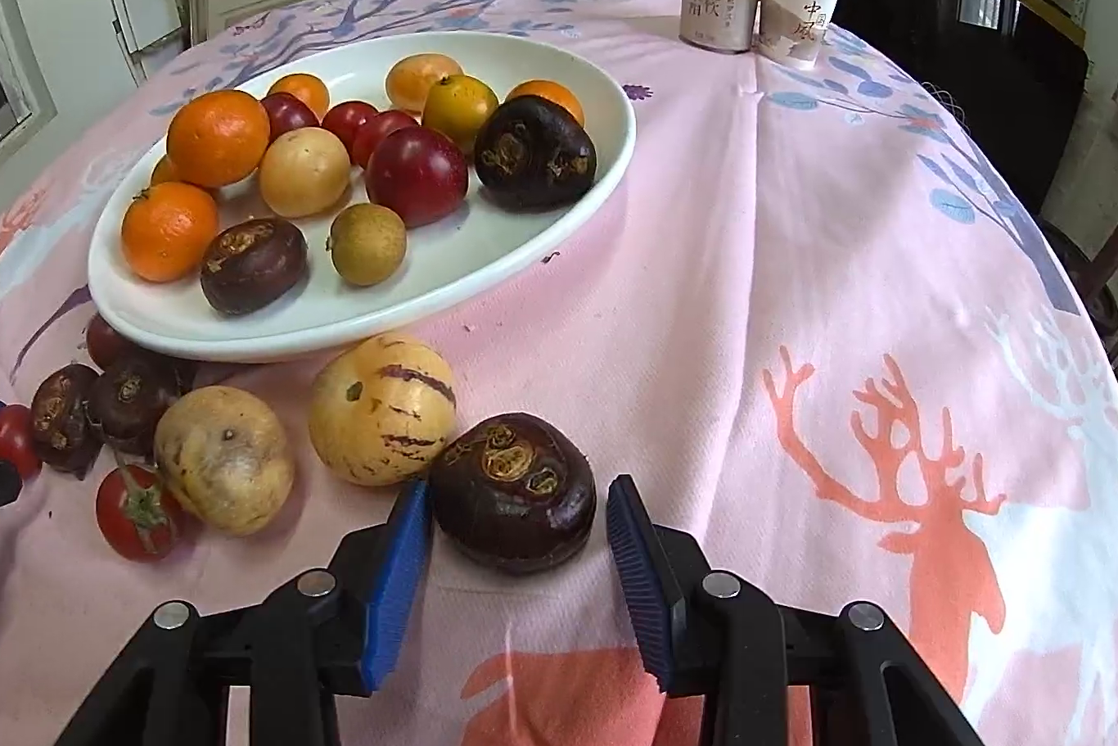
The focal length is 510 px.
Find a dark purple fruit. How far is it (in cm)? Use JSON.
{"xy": [515, 494], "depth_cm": 11.0}
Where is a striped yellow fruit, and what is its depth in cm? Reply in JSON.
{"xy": [384, 408], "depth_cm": 11.3}
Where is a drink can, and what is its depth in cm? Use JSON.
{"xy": [719, 9], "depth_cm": 30.8}
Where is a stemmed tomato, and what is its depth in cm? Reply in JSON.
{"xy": [134, 514], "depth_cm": 10.0}
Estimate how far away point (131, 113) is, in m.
0.35
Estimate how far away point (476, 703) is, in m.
0.10
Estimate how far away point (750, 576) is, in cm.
11.1
